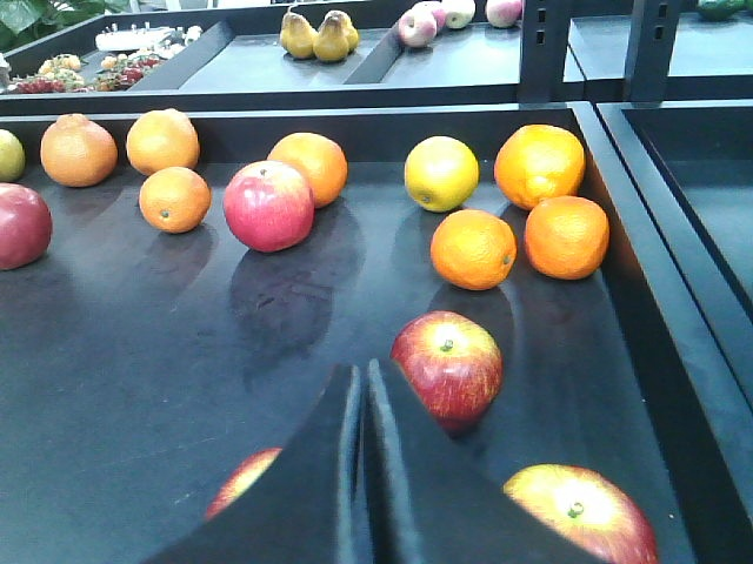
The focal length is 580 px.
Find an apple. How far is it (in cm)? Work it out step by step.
Position in the image: (447, 368)
Edge pixels: (421, 316), (484, 411)
Apparent size = √((484 − 421)² + (411 − 316)²) = 114 px
Physical size ≈ 7.2 cm
Distance = focal length × physical size ÷ apparent size = 580 × 7.2 ÷ 114 = 36.6 cm
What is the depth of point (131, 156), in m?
0.769
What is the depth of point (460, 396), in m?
0.353
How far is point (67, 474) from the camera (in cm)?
40.2
